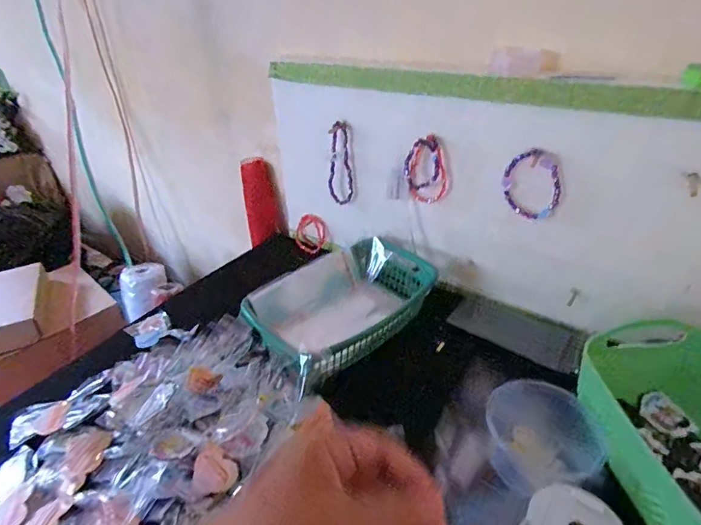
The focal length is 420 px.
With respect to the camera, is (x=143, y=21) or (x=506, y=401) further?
(x=143, y=21)

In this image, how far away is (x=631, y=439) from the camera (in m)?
0.35

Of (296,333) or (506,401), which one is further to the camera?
(296,333)

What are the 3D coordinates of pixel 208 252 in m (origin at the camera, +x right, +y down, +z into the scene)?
(-0.441, -0.030, 1.262)

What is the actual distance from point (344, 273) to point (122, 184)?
0.71m

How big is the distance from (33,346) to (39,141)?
88.7 centimetres

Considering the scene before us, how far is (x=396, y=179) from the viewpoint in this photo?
0.58 meters

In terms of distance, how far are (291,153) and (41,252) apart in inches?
36.41

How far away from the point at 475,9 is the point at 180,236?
96.8 centimetres

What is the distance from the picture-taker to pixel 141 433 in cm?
40.2

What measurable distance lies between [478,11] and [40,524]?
1.23 meters

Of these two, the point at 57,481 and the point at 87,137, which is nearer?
the point at 57,481

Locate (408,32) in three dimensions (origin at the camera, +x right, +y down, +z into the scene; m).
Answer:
(0.138, -0.559, 1.021)

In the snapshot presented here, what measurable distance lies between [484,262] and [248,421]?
0.38 metres

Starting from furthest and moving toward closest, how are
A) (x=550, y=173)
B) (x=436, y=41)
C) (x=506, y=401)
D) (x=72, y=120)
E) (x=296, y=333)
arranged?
(x=436, y=41)
(x=72, y=120)
(x=296, y=333)
(x=550, y=173)
(x=506, y=401)

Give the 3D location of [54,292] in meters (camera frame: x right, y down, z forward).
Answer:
(-0.574, 0.059, 0.776)

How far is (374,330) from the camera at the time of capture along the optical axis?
490 mm

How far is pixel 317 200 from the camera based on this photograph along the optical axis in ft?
2.50

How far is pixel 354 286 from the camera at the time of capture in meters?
0.59

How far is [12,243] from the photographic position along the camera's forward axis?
1081mm

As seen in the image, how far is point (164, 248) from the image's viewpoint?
115.5 cm

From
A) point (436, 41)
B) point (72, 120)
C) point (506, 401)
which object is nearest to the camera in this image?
point (506, 401)

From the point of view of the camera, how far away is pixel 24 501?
0.36 metres
